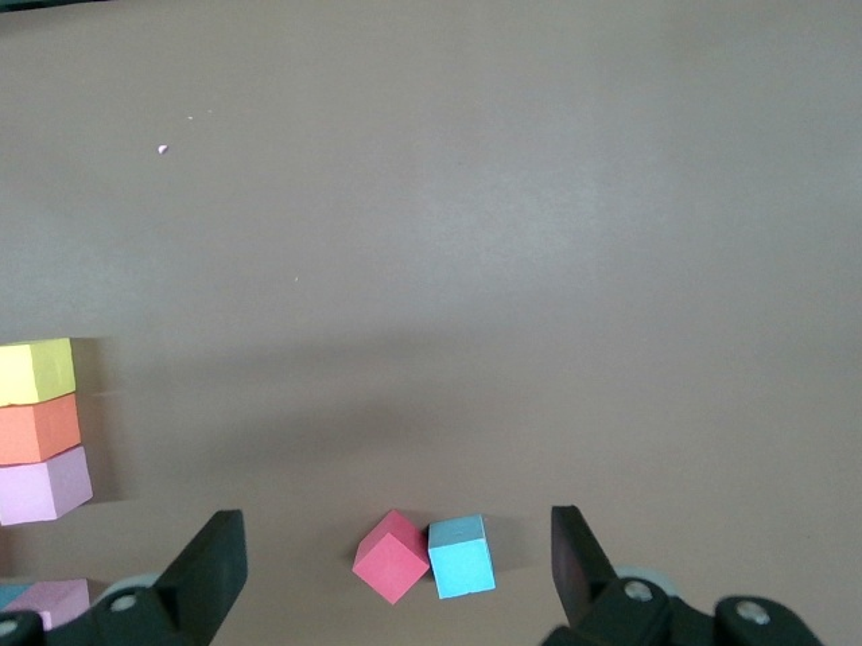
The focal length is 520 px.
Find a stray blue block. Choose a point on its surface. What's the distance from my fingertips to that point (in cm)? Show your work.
Where the fingertips would meet: at (400, 514), depth ≈ 16.4 cm
Stray blue block: at (462, 557), depth ≈ 55.4 cm
Ahead = object depth − fingertip depth = 55.4 − 16.4 = 39.0 cm
Right of the fingertips ≈ 4.1 cm
Down from the fingertips ≈ 18.9 cm
Straight-line distance = √(ahead² + right² + down²) = √(39.0² + 4.1² + 18.9²) = 43.5 cm
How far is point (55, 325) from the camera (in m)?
0.588
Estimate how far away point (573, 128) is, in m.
0.564
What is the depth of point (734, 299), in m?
0.581
